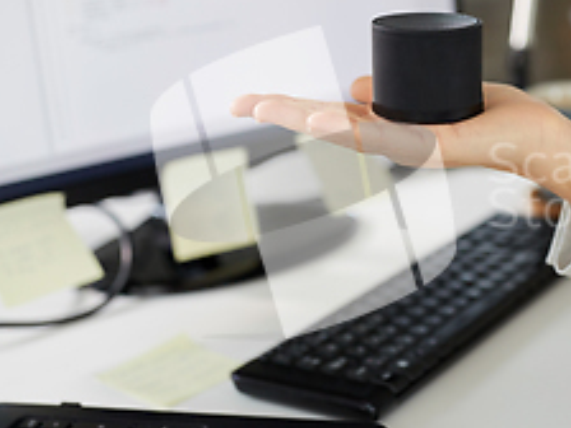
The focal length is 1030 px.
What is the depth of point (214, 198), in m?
0.79
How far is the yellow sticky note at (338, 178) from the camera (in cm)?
73.4
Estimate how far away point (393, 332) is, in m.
0.73
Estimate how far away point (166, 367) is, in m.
0.73
